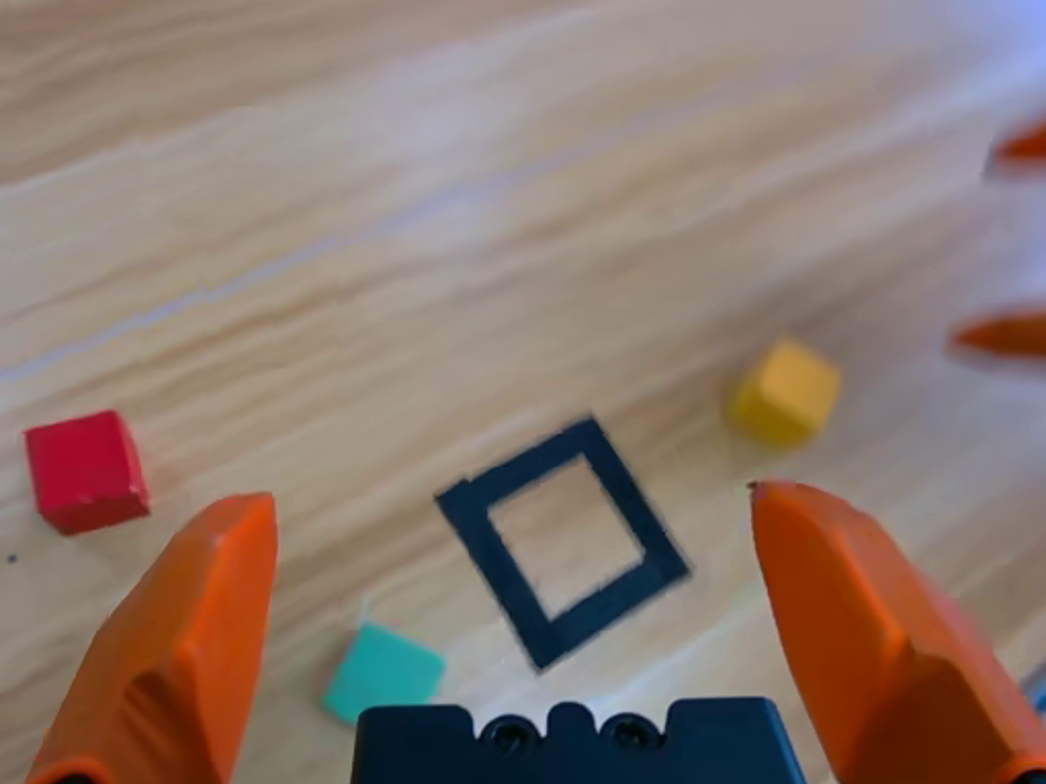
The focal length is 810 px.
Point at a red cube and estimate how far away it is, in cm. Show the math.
Location: (84, 471)
Edges: (73, 418), (99, 530)
Span in pixels = √((99 − 73)² + (530 − 418)²) = 115 px
Real span ≈ 5.3 cm
Depth = focal length × real span / span in pixels = 810 × 5.3 / 115 = 37.3 cm
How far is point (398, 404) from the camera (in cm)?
42.6
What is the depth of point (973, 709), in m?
0.086
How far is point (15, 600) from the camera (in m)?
0.363
